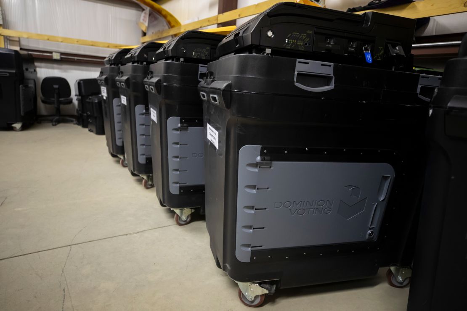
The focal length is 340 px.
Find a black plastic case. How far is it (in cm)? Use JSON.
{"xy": [179, 117], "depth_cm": 177.6}
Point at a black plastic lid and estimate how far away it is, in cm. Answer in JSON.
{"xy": [191, 46], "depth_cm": 173.8}
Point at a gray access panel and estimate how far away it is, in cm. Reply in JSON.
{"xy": [306, 202], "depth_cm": 128.9}
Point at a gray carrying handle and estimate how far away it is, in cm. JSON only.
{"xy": [314, 75], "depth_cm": 116.5}
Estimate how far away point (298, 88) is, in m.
1.143
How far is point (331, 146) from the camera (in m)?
1.251
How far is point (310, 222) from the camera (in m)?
1.314
